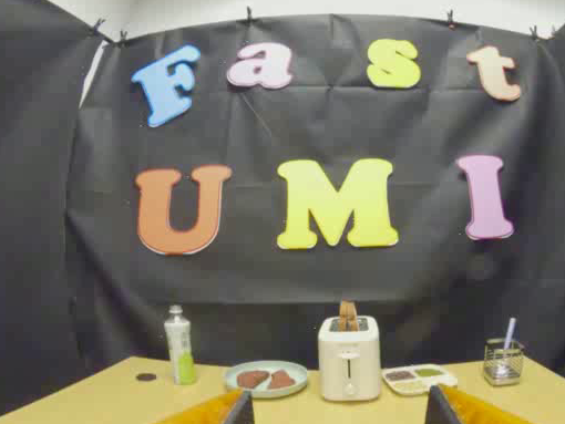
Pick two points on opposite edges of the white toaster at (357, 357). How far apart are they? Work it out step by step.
Real span ≈ 11.6 cm
Edges: (319, 359), (379, 357)
Apparent span = √((379 - 319)² + (359 - 357)²) = 60 px
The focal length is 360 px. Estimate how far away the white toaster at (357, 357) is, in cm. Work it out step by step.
Distance = focal length · real span / apparent span = 360 · 11.6 / 60 = 69.6 cm
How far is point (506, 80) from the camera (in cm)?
107.1
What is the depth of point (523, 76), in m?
1.068
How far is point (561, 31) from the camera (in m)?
0.957
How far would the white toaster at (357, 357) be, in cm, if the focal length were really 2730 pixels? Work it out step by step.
Distance = focal length · real span / apparent span = 2730 · 11.6 / 60 = 527.8 cm
